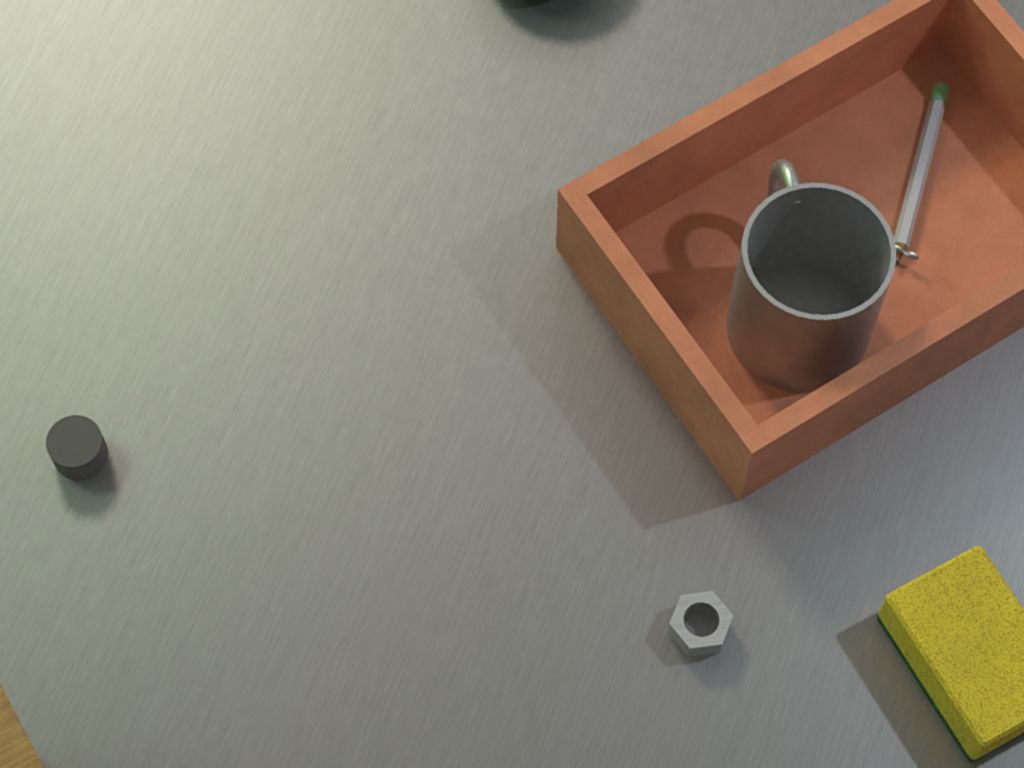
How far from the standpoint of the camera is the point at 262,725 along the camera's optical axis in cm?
121.9

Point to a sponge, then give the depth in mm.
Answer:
[963, 649], 1196 mm

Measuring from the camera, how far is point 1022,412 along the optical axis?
4.252 feet

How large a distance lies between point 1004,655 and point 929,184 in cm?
32.0

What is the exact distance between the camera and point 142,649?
1237 millimetres

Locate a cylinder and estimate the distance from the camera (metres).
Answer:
[77,447], 1.264 metres

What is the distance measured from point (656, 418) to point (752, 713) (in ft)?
0.618

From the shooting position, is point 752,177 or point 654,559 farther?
point 752,177

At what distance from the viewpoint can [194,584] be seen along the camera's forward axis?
1253mm

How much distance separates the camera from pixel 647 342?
4.176 feet

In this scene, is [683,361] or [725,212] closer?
[683,361]

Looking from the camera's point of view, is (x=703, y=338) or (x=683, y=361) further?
(x=703, y=338)

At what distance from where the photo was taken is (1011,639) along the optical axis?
1.198 m

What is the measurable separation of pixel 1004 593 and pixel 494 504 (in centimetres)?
29.8

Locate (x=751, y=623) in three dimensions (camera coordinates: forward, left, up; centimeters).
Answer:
(124.3, -13.8, -13.8)

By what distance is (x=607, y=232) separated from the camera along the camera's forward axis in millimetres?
1262

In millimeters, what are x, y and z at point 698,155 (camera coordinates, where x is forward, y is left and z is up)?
(1318, -114, 140)

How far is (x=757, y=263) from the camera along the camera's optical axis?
1.309 metres

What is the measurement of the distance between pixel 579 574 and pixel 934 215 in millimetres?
326
